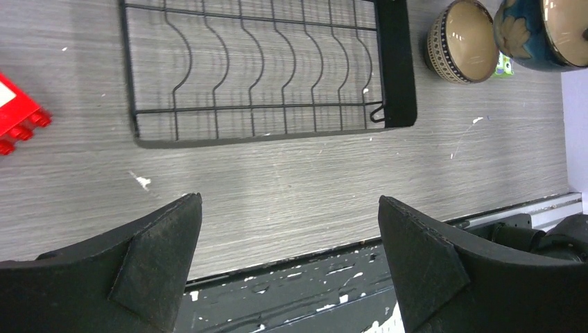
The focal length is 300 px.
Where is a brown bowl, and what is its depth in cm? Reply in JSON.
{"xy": [462, 48], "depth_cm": 40.1}
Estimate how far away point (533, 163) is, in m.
0.556
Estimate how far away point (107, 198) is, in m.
0.261
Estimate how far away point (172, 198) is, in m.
0.284
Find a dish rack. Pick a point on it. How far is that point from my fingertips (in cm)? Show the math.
Where the fingertips would meet: at (288, 204), depth ≈ 14.9 cm
Dish rack: at (249, 71), depth ≈ 31.9 cm
Ahead = object depth - fingertip depth = 31.9 - 14.9 = 17.0 cm
Right of the fingertips ≈ -4.4 cm
Down from the fingertips ≈ -12.2 cm
Total distance = √(ahead² + right² + down²) = √(17.0² + (-4.4)² + (-12.2)²) = 21.4 cm
